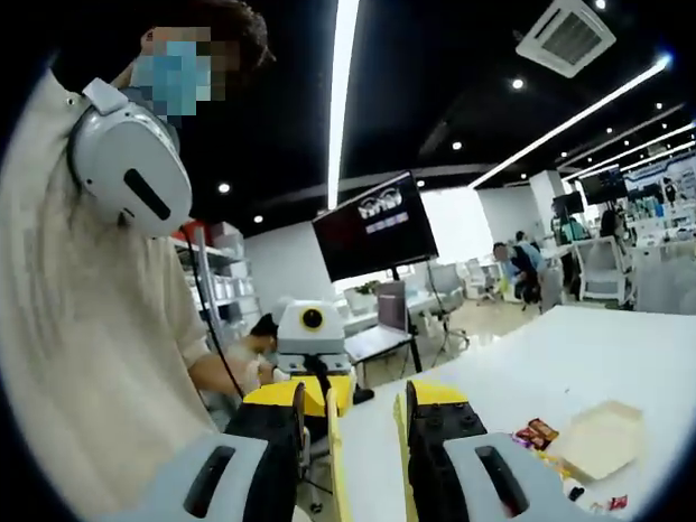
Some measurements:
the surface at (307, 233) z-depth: 488.1 cm
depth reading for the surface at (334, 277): 122.9 cm
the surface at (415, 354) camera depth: 109.6 cm
